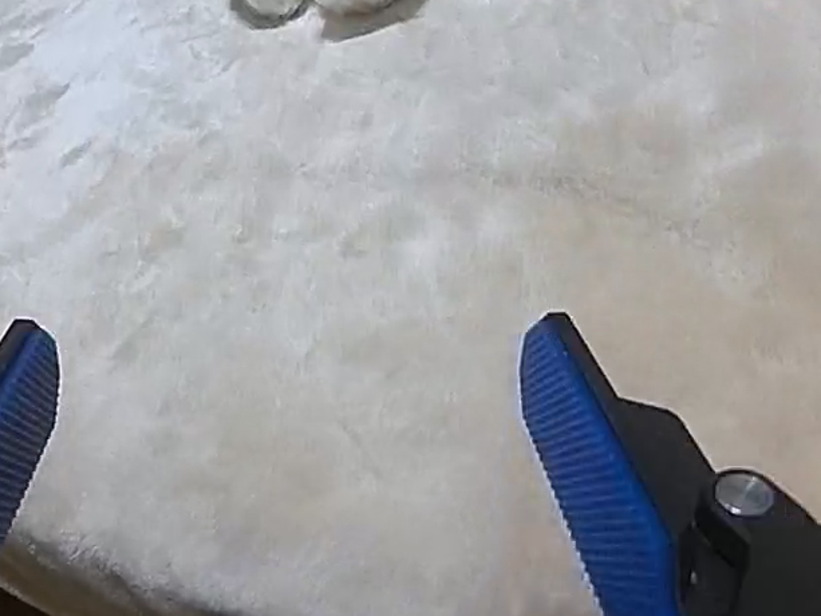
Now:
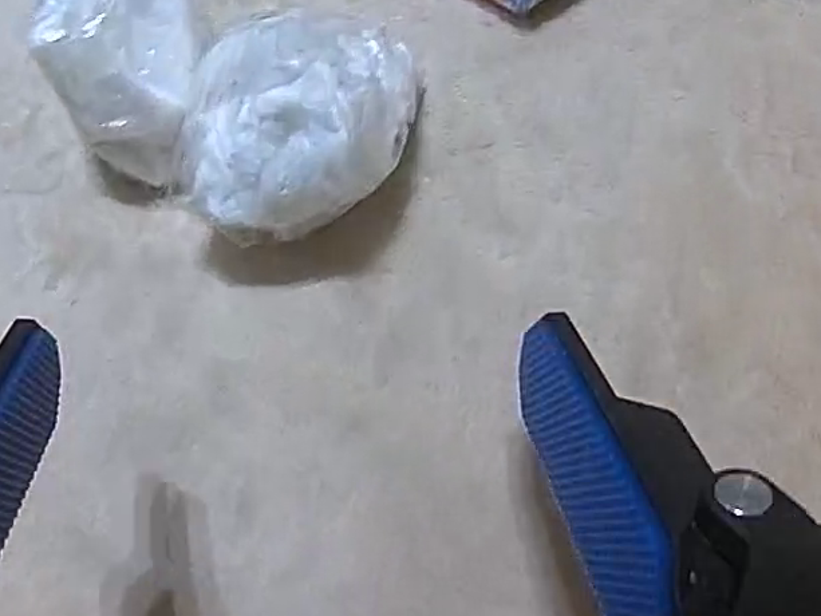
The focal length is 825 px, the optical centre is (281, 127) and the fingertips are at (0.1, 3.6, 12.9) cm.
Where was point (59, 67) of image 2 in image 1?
out of view
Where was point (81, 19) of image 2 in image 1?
out of view
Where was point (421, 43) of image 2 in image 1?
out of view
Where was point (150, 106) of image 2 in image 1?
out of view
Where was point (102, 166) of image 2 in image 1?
[247, 14]
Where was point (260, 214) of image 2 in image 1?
out of view
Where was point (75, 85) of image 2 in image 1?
out of view
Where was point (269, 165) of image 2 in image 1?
out of view
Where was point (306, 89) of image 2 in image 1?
out of view
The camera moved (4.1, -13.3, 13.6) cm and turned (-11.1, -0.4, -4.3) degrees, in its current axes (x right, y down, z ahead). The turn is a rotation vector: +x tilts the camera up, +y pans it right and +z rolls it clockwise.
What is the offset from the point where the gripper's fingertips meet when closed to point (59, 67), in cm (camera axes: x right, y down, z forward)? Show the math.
Same point in image 1: out of view, so can't triangulate
Depth ≈ 18.3 cm
Right of the camera ≈ -5.1 cm
Down from the camera ≈ -1.4 cm
Offset = (right, down, depth) - fingertips = (-5.1, -1.4, 18.3) - (0.1, 3.6, 12.9) = (-5.2, -5.0, 5.4) cm
If I closed now, would that point be between the fingertips? no
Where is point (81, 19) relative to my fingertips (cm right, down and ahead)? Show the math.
Same point in image 1: out of view, so can't triangulate
Depth ≈ 18.3 cm
Right of the camera ≈ -4.6 cm
Down from the camera ≈ -2.5 cm
Offset = (right, down, depth) - fingertips = (-4.6, -2.5, 18.3) - (0.1, 3.6, 12.9) = (-4.7, -6.1, 5.4) cm
If I closed now, would that point be between the fingertips? no
